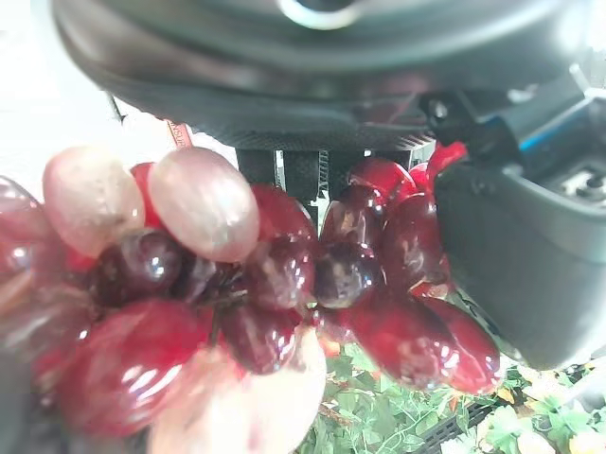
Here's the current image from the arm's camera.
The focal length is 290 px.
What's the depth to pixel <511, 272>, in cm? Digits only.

5.8

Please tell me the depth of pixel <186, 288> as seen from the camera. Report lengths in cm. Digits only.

7.0

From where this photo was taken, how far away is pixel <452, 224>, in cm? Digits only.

6.5

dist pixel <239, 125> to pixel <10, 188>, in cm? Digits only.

5.9

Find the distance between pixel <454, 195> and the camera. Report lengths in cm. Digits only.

6.1

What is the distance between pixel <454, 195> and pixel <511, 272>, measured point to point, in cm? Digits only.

1.9

